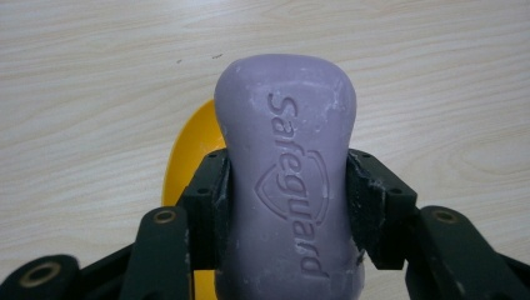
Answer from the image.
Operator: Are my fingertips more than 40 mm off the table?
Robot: yep
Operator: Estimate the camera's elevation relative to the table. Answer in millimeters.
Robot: 204
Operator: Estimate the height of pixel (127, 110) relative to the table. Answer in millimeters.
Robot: 0
